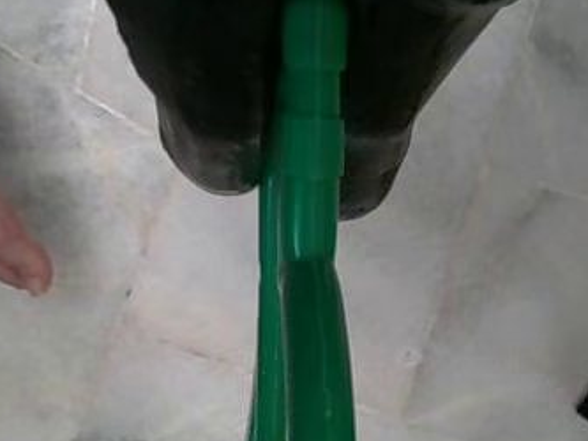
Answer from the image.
Let me check the distance from pixel 581,203 to pixel 463,404. Answer in centimetres.
21.4 cm
From where this photo was taken, how far away is pixel 571,350 (centimetres)?
65.7 cm
Under 30 cm from the camera, pixel 564,74? Write 1 for yes and 0 for no.
0
Depth estimate for pixel 50,295, please. Answer in centimetres.
60.8 cm
Checking: how far is pixel 520,436 from my camera right now (centimetres)?
65.6 cm
How far into the scene is pixel 463,404, counting from the camera (centimetres)?
64.9 cm
